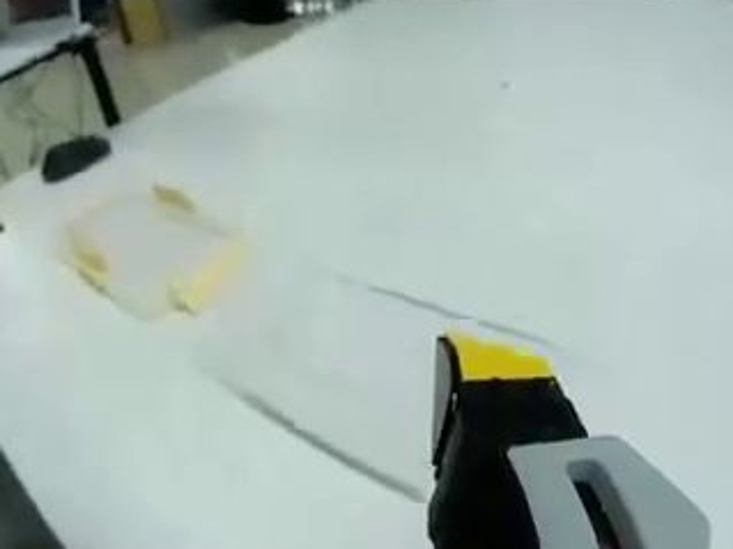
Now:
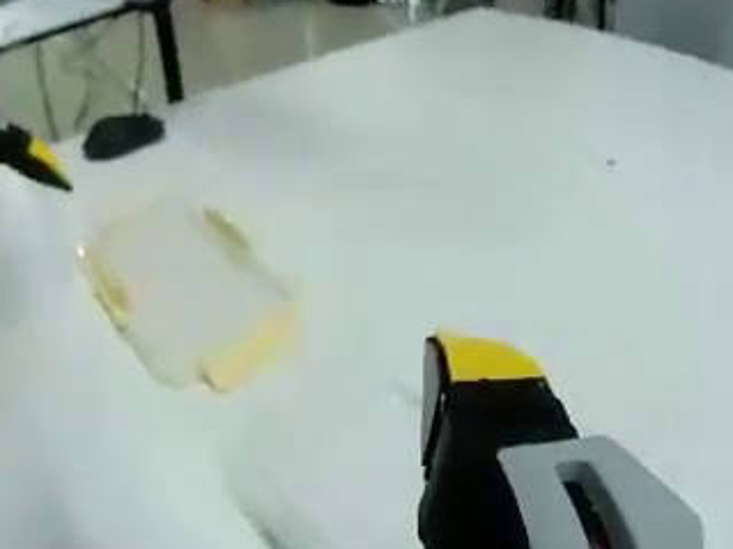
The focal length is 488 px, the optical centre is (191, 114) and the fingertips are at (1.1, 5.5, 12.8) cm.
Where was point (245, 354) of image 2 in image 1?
[208, 284]
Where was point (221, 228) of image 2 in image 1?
[171, 200]
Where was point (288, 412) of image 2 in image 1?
[249, 314]
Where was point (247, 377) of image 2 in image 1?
[212, 299]
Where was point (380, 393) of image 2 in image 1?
[324, 285]
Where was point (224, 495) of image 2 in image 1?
[207, 383]
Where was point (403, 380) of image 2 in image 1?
[342, 273]
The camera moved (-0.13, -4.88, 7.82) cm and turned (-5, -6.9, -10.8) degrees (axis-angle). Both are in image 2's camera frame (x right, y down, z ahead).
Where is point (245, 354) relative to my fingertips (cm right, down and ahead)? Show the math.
Same point in image 1: (208, 284)
Lens distortion: too large to triangulate
Depth ≈ 26.7 cm
Right of the camera ≈ 3.3 cm
Down from the camera ≈ 14.5 cm
Offset = (right, down, depth) - fingertips = (3.3, 14.5, 26.7) - (1.1, 5.5, 12.8) = (2.2, 9.0, 13.9) cm
Between the fingers? no
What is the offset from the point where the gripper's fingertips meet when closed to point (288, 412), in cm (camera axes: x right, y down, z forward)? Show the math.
Same point in image 1: (249, 314)
Lens distortion: too large to triangulate
Depth ≈ 22.4 cm
Right of the camera ≈ 5.2 cm
Down from the camera ≈ 16.1 cm
Offset = (right, down, depth) - fingertips = (5.2, 16.1, 22.4) - (1.1, 5.5, 12.8) = (4.1, 10.6, 9.6) cm
Between the fingers? no
